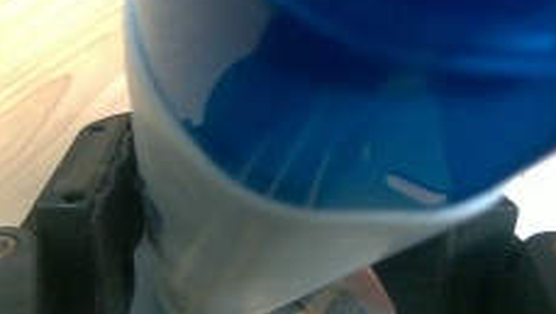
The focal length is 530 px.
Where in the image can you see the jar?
(332, 91)

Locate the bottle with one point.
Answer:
(210, 32)

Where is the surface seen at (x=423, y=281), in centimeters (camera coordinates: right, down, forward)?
(2.2, 1.9, 8.6)

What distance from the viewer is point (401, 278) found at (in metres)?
0.093

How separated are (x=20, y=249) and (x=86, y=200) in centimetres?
1.1

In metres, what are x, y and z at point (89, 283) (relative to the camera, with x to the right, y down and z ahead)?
(-0.027, 0.018, 0.072)

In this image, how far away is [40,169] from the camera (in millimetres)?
179

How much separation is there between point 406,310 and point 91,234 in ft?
0.174

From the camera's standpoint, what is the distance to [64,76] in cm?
19.4

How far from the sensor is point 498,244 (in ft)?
0.263

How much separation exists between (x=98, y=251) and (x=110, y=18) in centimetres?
15.8

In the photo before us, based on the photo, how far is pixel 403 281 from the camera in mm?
93

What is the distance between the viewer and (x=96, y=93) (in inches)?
7.64

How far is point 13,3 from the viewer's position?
0.660ft

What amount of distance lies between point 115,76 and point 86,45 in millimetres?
19

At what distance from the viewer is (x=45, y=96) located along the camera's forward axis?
0.622 feet
